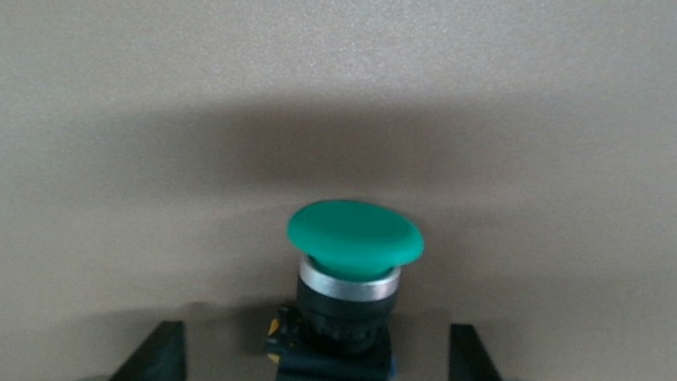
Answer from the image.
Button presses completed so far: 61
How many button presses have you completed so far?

61 presses

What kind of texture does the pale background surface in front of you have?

Fine, slightly speckled grain

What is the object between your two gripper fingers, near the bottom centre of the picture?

A green mushroom-head push button

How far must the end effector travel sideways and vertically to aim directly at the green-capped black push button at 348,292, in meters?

right by 0.009, then up by 0.030

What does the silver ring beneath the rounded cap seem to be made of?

It seems to be made of metal.

